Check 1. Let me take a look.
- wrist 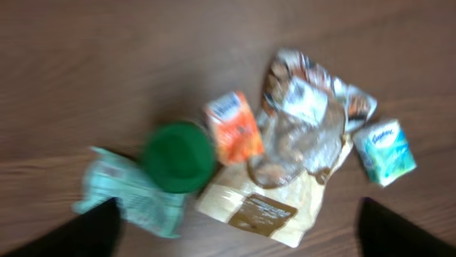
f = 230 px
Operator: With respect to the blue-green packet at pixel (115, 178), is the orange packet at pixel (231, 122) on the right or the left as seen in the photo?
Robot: right
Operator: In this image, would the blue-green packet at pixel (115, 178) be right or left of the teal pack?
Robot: left
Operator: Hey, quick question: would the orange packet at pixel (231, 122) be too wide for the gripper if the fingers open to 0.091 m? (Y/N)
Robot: N.
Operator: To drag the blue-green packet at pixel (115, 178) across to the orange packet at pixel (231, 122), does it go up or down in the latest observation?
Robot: up
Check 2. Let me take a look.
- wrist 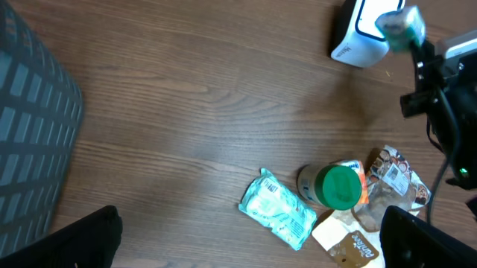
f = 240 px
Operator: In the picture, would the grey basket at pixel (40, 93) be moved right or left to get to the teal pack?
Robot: right
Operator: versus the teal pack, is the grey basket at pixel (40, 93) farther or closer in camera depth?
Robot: closer
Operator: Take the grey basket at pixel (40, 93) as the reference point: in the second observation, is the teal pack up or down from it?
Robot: down
